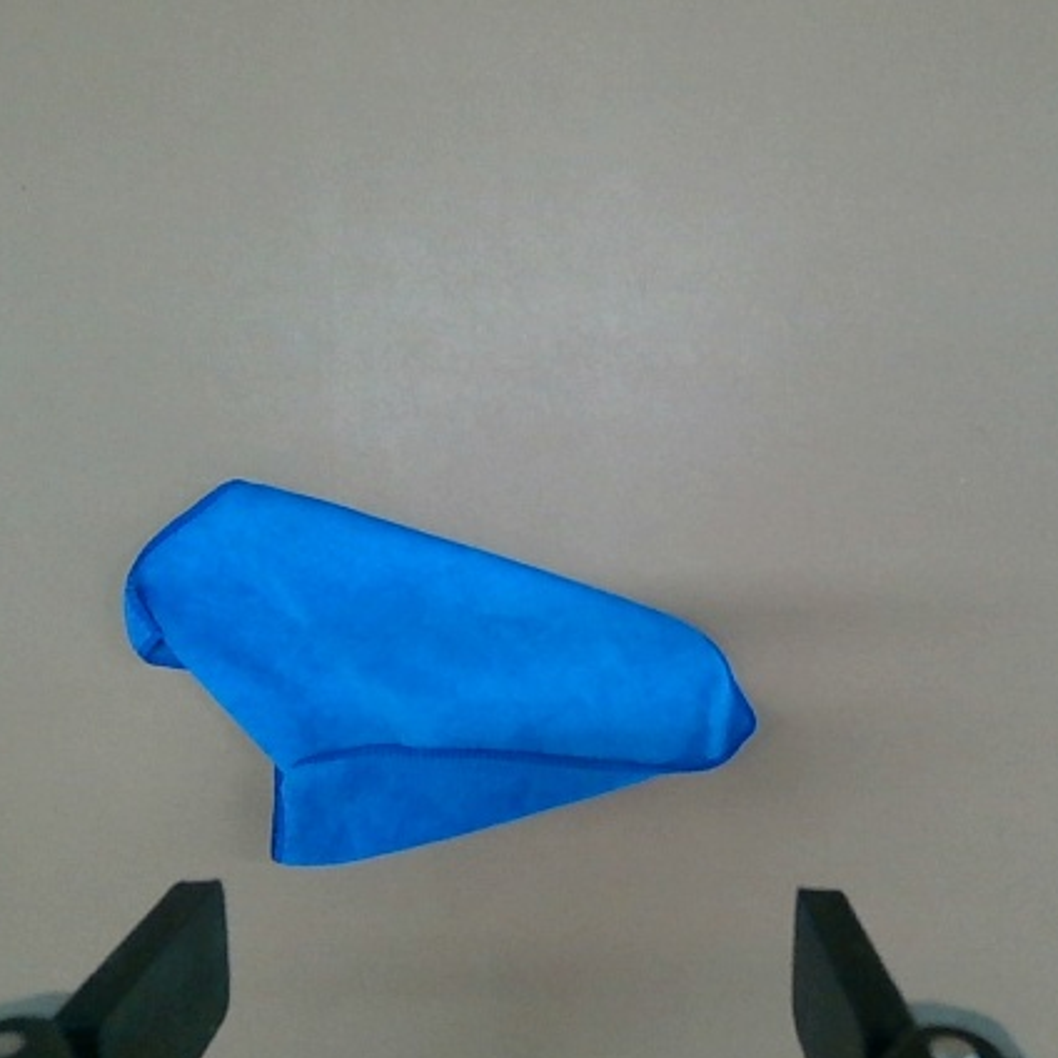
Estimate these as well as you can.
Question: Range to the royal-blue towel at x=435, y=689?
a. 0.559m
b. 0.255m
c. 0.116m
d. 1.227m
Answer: a.

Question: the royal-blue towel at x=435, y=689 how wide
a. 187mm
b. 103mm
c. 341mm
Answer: a.

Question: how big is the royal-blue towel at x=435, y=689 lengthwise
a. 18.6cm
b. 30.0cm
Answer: b.

